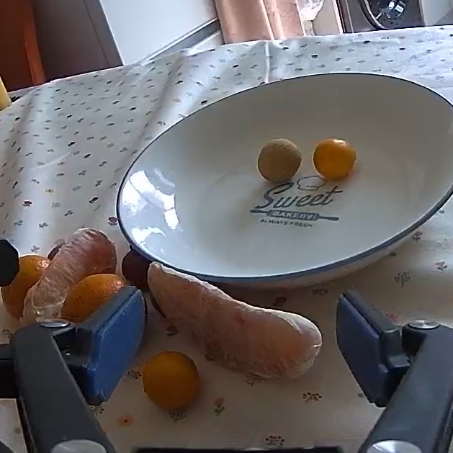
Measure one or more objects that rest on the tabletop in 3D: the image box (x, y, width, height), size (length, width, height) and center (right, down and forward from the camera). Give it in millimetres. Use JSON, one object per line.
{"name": "peeled citrus segment", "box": [148, 263, 174, 115], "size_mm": [82, 15, 41], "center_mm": [4, 48, 223]}

